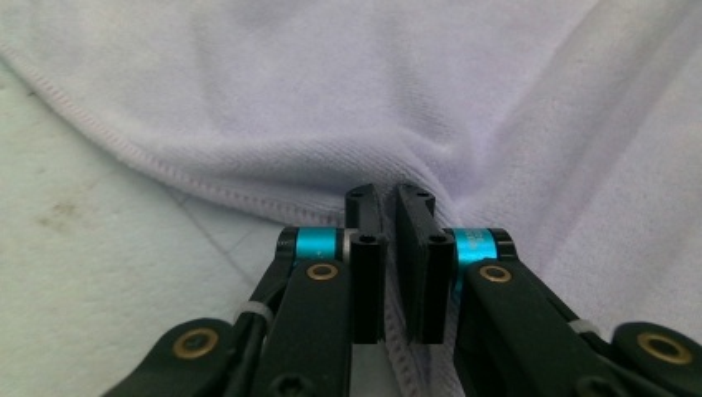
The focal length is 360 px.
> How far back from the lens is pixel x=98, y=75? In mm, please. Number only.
138
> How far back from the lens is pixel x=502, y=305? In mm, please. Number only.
62
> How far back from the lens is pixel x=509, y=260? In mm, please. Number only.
79
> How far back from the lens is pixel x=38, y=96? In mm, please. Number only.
134
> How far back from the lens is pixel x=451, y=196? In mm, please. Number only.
108
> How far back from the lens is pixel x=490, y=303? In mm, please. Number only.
63
